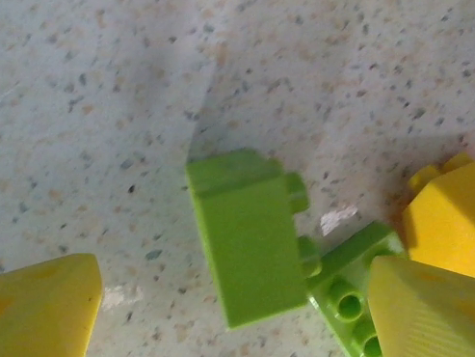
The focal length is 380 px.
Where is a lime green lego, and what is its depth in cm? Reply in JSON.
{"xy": [248, 234], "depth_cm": 7.7}
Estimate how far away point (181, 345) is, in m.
0.111
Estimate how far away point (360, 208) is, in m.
0.117
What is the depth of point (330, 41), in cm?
10.8
